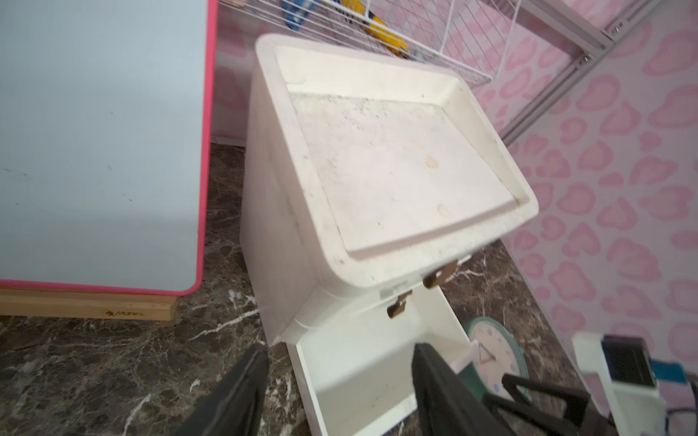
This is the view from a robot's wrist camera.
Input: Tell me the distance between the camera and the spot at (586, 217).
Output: 0.563 m
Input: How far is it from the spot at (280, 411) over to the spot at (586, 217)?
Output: 0.730 m
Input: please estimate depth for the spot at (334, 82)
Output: 0.235 m
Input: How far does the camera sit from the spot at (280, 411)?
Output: 0.298 m
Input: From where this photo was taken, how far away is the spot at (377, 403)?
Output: 0.335 m
